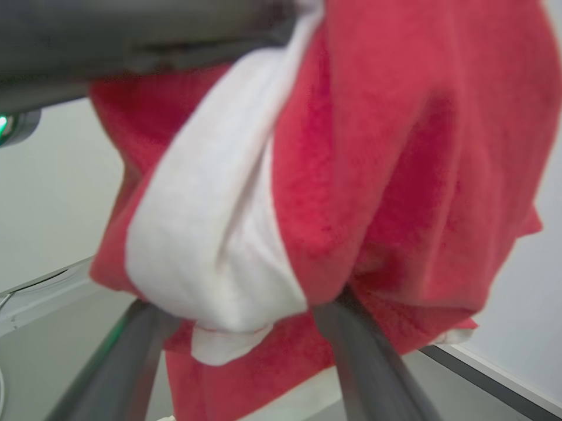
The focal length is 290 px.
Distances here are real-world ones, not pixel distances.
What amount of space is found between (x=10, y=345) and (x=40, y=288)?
13.3cm

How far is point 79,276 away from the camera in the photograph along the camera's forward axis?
66.9 cm

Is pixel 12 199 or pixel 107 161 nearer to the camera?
pixel 12 199

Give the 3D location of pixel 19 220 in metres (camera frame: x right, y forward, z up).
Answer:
(-0.541, 0.532, -0.018)

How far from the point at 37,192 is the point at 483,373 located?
1.02 meters

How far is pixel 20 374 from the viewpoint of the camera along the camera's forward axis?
0.47m

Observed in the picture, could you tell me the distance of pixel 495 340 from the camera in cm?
58.2

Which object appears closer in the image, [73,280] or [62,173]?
[62,173]

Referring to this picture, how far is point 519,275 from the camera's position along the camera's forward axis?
52.8 cm

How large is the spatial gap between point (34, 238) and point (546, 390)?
3.569 feet

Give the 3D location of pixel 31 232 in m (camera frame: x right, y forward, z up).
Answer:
(-0.536, 0.555, -0.045)

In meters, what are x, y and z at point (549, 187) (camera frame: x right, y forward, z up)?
(0.419, 0.471, 0.036)

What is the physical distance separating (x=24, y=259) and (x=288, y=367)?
727mm

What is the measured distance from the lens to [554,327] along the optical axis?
51.0cm

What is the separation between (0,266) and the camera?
52.6 centimetres

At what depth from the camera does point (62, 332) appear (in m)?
0.59

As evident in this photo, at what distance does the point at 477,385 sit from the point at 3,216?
1.04 metres

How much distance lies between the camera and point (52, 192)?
0.57m

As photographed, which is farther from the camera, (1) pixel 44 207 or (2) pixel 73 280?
(2) pixel 73 280

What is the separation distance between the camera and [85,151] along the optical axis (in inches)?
23.45
